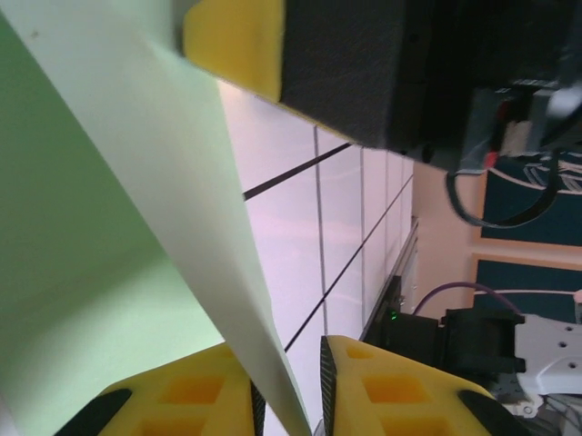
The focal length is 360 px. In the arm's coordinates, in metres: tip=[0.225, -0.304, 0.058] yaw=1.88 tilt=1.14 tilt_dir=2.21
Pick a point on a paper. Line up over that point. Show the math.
Paper: at (148, 109)
Spot straight below the gripper: (148, 314)
Offset right in the image ≈ 0.002 m
Offset up in the image ≈ 0.065 m
Image right, in the arm's axes = (cos(yaw), sin(yaw)) = (cos(1.88), sin(1.88)) = (-0.304, 0.953)
Image up, in the arm's axes = (-sin(yaw), cos(yaw)) = (-0.953, -0.304)
Move = offset right × image right + offset up × image up = 0.002 × (-0.304, 0.953) + 0.065 × (-0.953, -0.304) = (-0.063, -0.018) m
New position = tip + move = (0.225, -0.304) + (-0.063, -0.018) = (0.162, -0.322) m
Length of the move = √((-0.063)² + (-0.018)²) = 0.066 m
Lined up already (within 0.02 m)? 0.066 ≥ 0.02, so no
